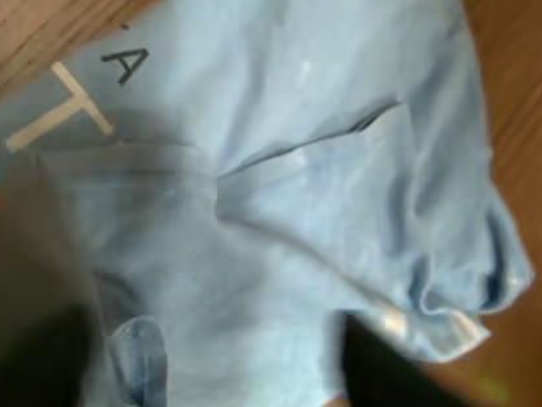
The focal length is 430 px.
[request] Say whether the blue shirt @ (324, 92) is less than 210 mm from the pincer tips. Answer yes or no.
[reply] yes
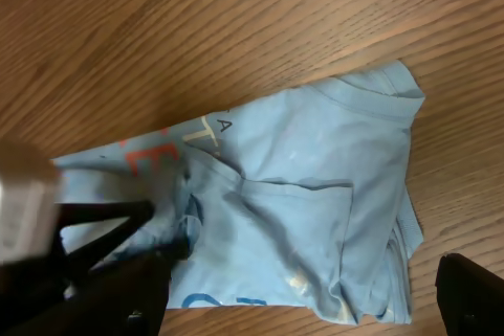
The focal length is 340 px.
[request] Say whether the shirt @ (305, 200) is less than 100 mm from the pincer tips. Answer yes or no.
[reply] no
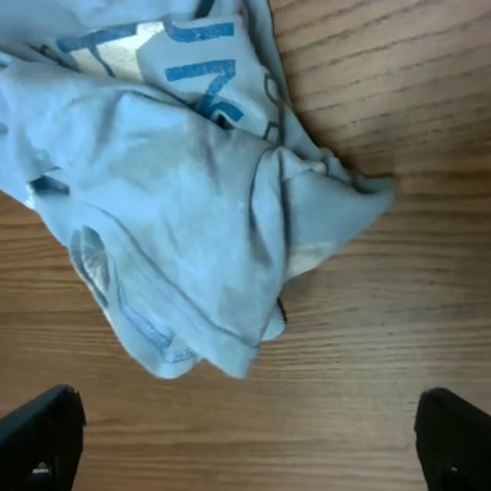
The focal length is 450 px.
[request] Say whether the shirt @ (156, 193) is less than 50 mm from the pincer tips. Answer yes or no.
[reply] no
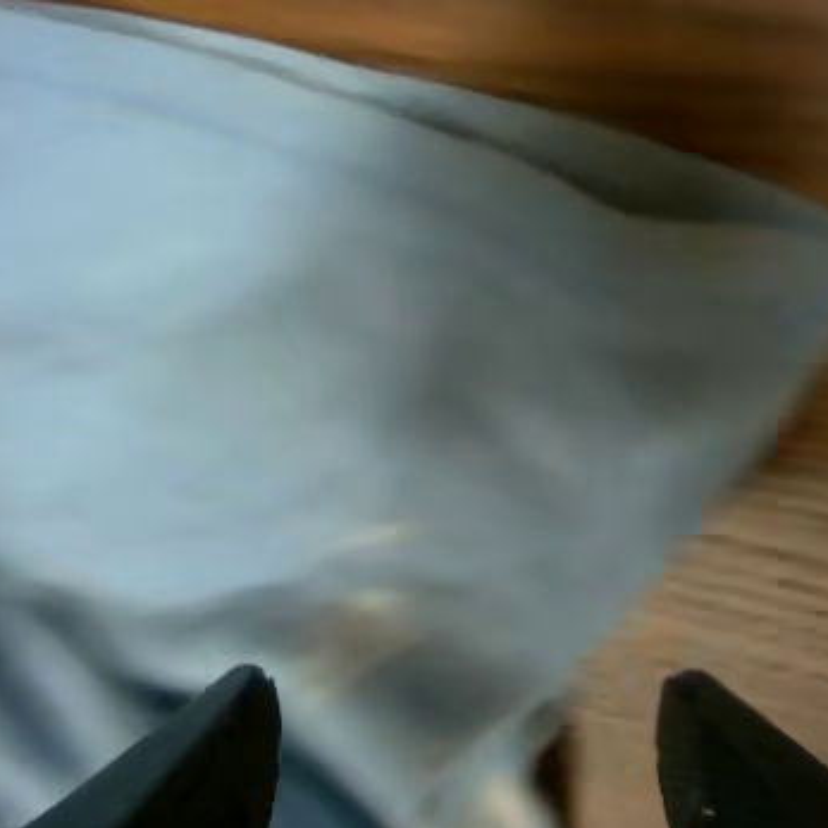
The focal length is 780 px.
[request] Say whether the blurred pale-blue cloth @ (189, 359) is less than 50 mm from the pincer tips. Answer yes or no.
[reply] no
